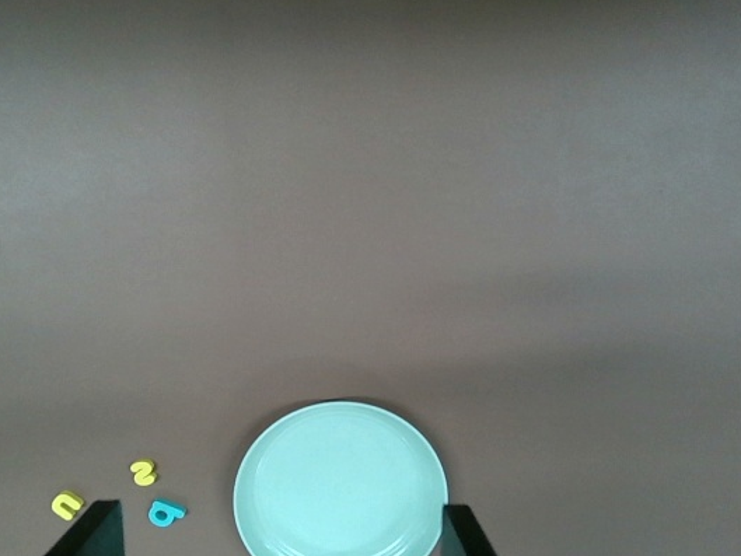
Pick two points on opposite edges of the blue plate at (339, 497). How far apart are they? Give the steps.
True size ≈ 19.6 cm
Edge pixels: (234, 499), (446, 499)
Size in pixels = 446 - 234 = 212 px
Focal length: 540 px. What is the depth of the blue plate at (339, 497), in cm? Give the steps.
Distance from the camera = focal length · true size / size in pixels = 540 · 19.6 / 212 = 49.9 cm
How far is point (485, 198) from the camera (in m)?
0.472
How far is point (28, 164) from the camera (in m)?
0.466
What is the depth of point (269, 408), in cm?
50.7
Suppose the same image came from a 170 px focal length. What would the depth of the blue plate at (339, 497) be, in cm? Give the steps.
Distance from the camera = focal length · true size / size in pixels = 170 · 19.6 / 212 = 15.7 cm
